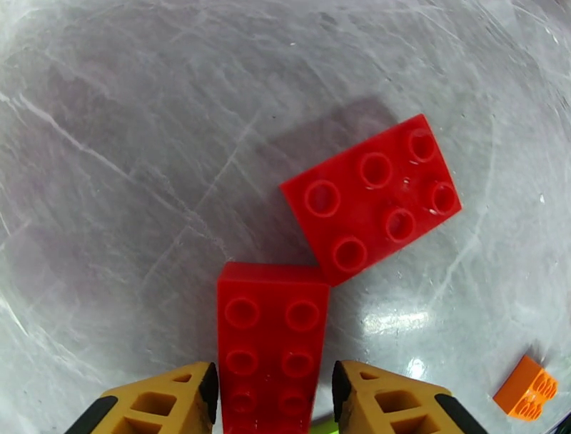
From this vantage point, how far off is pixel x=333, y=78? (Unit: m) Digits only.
0.090
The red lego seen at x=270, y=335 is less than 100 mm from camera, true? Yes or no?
yes
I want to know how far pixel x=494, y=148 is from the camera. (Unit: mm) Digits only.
94
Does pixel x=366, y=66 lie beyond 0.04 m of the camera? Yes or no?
yes
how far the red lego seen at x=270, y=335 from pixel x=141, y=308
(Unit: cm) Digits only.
5.3
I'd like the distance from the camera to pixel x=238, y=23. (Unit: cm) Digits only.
8.6
